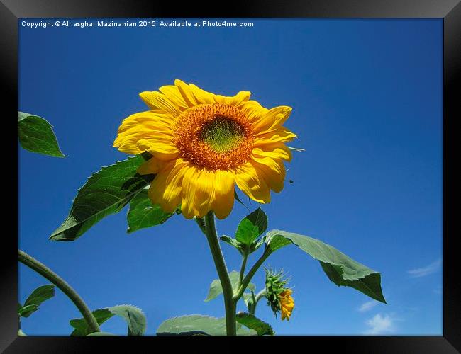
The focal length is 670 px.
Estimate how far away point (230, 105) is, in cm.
66.3
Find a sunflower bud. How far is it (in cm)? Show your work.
Pixel: (279, 294)
Edge pixels: (271, 270), (287, 319)
Size in the image = √((287 - 271)² + (319 - 270)²) = 52 px
True size ≈ 6.2 cm
Distance = focal length × true size / size in the image = 670 × 6.2 / 52 = 79.9 cm
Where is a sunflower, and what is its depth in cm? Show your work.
Pixel: (207, 148)
Edge pixels: (118, 135), (289, 159)
Size in the image = √((289 - 118)² + (159 - 135)²) = 173 px
True size ≈ 16.6 cm
Distance = focal length × true size / size in the image = 670 × 16.6 / 173 = 64.3 cm
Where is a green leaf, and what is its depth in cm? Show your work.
Pixel: (331, 263)
Edge pixels: (269, 231), (385, 301)
Size in the image = √((385 - 269)² + (301 - 231)²) = 135 px
True size ≈ 12.2 cm
Distance = focal length × true size / size in the image = 670 × 12.2 / 135 = 60.5 cm
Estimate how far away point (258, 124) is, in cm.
66.3
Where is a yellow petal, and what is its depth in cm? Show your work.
Pixel: (142, 130)
Edge pixels: (113, 142), (170, 119)
Size in the image = √((170 - 113)² + (142 - 119)²) = 61 px
True size ≈ 5.8 cm
Distance = focal length × true size / size in the image = 670 × 5.8 / 61 = 63.7 cm
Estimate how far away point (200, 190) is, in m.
0.609
